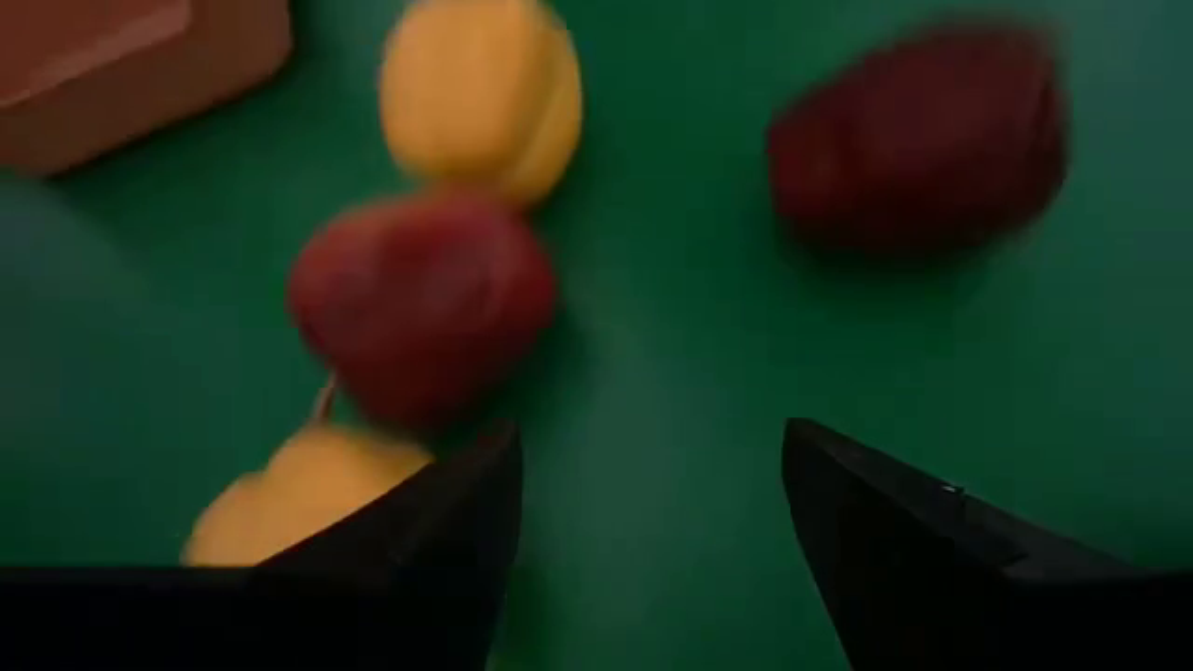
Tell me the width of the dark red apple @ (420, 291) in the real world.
2.9 inches.
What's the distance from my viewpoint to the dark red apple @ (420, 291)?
7.1 inches.
